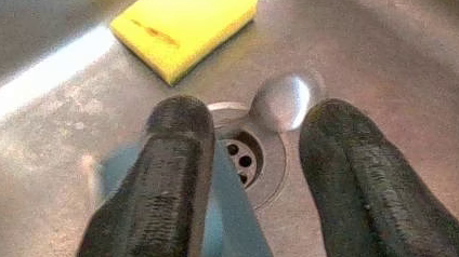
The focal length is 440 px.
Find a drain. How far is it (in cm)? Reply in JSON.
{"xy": [254, 147], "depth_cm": 29.9}
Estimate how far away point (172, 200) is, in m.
0.065
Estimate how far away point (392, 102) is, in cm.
30.5
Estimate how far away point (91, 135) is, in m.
0.311
